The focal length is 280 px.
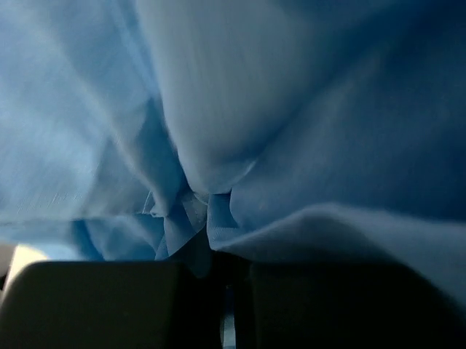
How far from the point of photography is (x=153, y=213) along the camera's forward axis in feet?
0.442

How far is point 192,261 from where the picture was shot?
0.258 ft

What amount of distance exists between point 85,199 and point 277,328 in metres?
0.127

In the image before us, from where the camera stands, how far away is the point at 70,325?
0.030 metres

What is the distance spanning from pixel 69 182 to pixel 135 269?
0.398 ft

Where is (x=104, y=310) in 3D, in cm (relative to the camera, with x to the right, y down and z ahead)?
(-1.4, 1.5, 3.1)

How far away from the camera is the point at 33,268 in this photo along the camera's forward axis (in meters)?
0.035

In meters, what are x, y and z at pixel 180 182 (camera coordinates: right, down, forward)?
(-0.025, 0.003, 0.136)

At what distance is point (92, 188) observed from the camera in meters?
0.133

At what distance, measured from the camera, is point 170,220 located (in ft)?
0.436

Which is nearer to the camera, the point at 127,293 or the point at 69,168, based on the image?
the point at 127,293

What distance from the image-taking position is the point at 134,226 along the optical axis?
5.41 inches

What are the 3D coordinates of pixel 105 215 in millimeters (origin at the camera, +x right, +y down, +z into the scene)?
(-62, 18, 137)

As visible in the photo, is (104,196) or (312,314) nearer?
(312,314)

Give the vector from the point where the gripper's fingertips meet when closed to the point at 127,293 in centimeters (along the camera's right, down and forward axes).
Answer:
(-1.0, -0.6, -11.7)

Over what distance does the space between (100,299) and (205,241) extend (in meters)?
0.063

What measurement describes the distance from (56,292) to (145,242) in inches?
4.30

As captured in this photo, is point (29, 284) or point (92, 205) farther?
point (92, 205)

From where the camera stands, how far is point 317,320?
0.031 metres

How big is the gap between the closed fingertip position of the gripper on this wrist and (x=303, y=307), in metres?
0.118

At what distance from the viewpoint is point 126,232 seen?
0.139m

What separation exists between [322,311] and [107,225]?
13.1 centimetres
